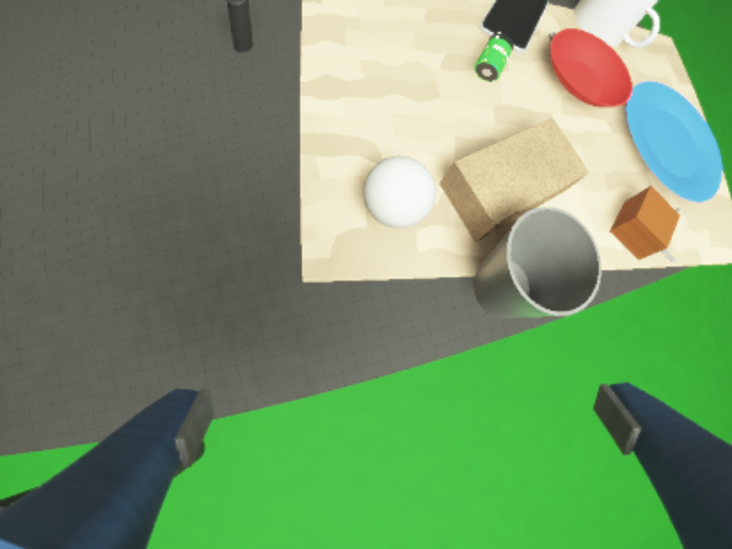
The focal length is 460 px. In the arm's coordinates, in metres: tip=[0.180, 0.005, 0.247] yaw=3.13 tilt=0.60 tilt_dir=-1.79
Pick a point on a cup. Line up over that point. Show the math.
Cup: at (541, 267)
Spot straight below the gripper: (330, 387)
Offset right in the image ~ 0.200 m
Offset up in the image ~ 0.110 m
Image right, in the arm's axes = (cos(yaw), sin(yaw)) = (cos(3.13), sin(3.13)) = (-1.000, 0.012)
Image up, in the arm's axes = (-sin(yaw), cos(yaw)) = (-0.012, -1.000)
Move = offset right * image right + offset up * image up = 0.200 * (-1.000, 0.012) + 0.110 * (-0.012, -1.000) = (-0.201, -0.108) m
New position = tip + move = (0.180, 0.005) + (-0.201, -0.108) = (-0.021, -0.103) m
Length of the move = sqrt((-0.201)**2 + (-0.108)**2) = 0.228 m
Already lined up (within 0.02 m)? 0.228 >= 0.02, so no
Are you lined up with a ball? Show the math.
Ball: at (398, 192)
Spot straight below the gripper: (330, 387)
Offset right in the image ~ 0.051 m
Offset up in the image ~ 0.164 m
Image right, in the arm's axes = (cos(yaw), sin(yaw)) = (cos(3.13), sin(3.13)) = (-1.000, 0.012)
Image up, in the arm's axes = (-sin(yaw), cos(yaw)) = (-0.012, -1.000)
Move = offset right * image right + offset up * image up = 0.051 * (-1.000, 0.012) + 0.164 * (-0.012, -1.000) = (-0.053, -0.163) m
New position = tip + move = (0.180, 0.005) + (-0.053, -0.163) = (0.127, -0.158) m
Length of the move = sqrt((-0.053)**2 + (-0.163)**2) = 0.171 m
Lined up (within 0.02 m)? 0.171 >= 0.02, so no
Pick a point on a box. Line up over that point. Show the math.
Box: at (512, 178)
Spot straight below the gripper: (330, 387)
Offset right in the image ~ 0.167 m
Offset up in the image ~ 0.193 m
Image right, in the arm's axes = (cos(yaw), sin(yaw)) = (cos(3.13), sin(3.13)) = (-1.000, 0.012)
Image up, in the arm's axes = (-sin(yaw), cos(yaw)) = (-0.012, -1.000)
Move = offset right * image right + offset up * image up = 0.167 * (-1.000, 0.012) + 0.193 * (-0.012, -1.000) = (-0.169, -0.191) m
New position = tip + move = (0.180, 0.005) + (-0.169, -0.191) = (0.011, -0.186) m
Length of the move = sqrt((-0.169)**2 + (-0.191)**2) = 0.255 m
Already lined up (within 0.02 m)? 0.255 >= 0.02, so no
